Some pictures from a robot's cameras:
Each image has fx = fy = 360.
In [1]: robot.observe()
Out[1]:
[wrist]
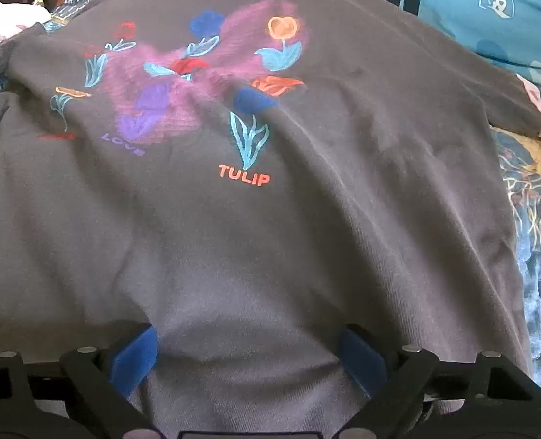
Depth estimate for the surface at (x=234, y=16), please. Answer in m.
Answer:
0.304
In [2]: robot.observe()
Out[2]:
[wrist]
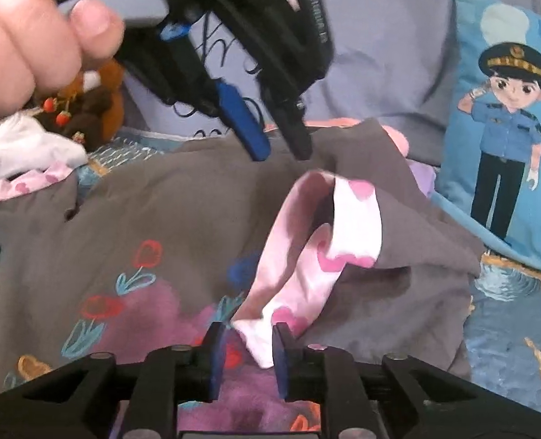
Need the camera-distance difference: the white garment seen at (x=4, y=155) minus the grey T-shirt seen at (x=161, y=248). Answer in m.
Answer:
0.115
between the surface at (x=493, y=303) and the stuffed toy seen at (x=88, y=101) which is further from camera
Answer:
stuffed toy seen at (x=88, y=101)
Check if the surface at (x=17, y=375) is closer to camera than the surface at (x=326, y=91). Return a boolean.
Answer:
true
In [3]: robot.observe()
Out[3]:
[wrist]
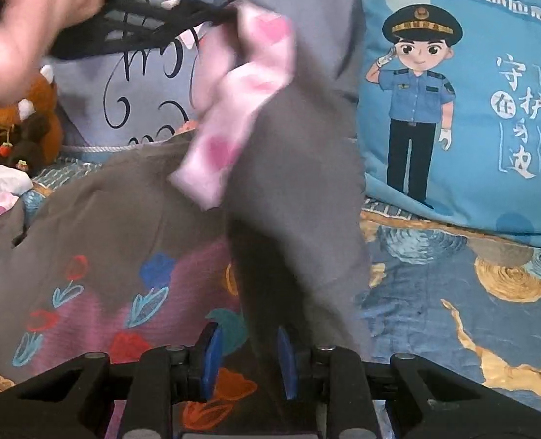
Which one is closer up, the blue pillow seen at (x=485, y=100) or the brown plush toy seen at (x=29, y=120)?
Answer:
blue pillow
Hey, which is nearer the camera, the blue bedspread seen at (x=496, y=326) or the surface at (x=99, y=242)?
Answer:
blue bedspread seen at (x=496, y=326)
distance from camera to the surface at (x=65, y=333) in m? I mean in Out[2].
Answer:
0.202
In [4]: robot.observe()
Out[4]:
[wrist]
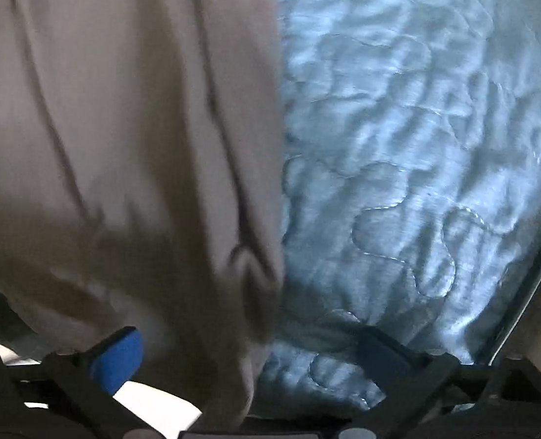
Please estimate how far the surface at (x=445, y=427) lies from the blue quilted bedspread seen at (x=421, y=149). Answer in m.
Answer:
0.109
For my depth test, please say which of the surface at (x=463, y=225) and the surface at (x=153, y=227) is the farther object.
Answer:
surface at (x=153, y=227)
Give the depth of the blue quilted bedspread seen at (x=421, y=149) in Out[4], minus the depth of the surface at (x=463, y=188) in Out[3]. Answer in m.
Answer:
-0.221
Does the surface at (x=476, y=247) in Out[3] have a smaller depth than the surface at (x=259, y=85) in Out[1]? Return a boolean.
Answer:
false
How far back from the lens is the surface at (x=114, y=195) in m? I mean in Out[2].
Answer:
0.347
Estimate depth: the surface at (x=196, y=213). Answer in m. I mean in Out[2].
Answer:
0.298
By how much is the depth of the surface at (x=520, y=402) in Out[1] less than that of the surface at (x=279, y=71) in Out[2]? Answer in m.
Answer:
0.100
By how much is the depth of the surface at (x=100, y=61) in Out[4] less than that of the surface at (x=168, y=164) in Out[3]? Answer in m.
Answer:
0.155
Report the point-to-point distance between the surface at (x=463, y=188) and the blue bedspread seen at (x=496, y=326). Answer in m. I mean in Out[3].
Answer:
0.163
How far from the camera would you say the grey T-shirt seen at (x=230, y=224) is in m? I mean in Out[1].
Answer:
0.175
